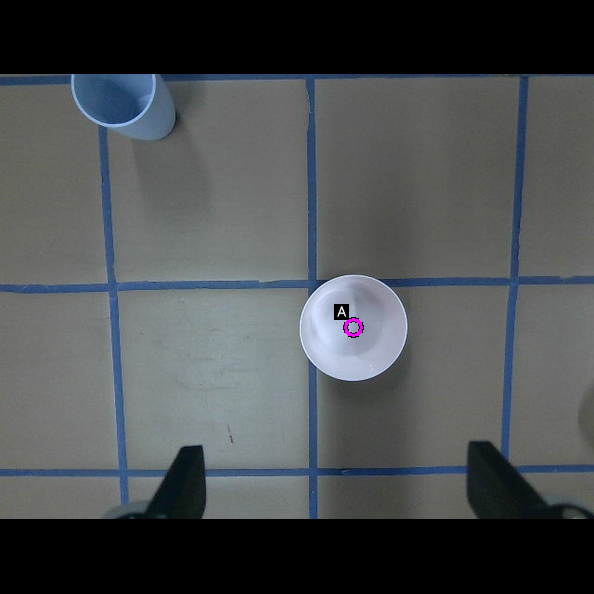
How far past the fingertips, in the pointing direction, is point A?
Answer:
Approx. 0.357 meters.
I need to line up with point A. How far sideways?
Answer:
Right: 0.049 meters.
